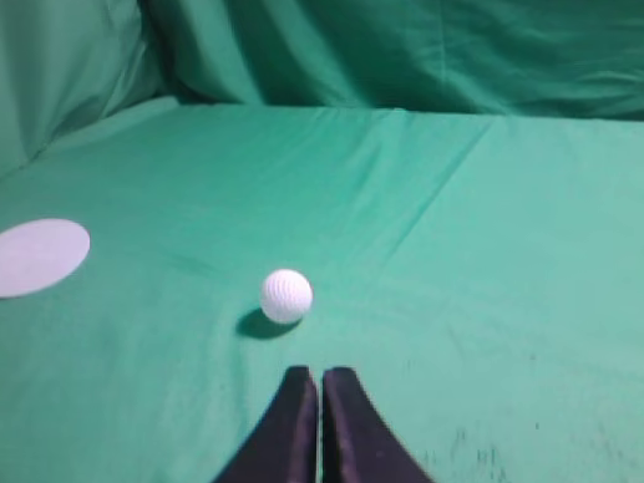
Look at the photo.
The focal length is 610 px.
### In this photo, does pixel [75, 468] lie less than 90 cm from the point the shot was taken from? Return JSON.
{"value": true}

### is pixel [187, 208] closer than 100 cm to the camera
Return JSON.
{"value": true}

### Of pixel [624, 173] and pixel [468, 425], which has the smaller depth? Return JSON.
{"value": "pixel [468, 425]"}

